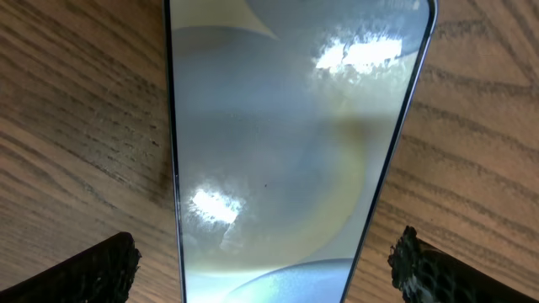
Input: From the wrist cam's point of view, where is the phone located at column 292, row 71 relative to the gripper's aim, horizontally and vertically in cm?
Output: 0.8 cm right / 5.7 cm up.
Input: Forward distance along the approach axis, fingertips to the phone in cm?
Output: 2.0 cm.
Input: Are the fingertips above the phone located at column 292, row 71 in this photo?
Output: No.
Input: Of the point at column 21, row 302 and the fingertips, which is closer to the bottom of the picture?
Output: The point at column 21, row 302.
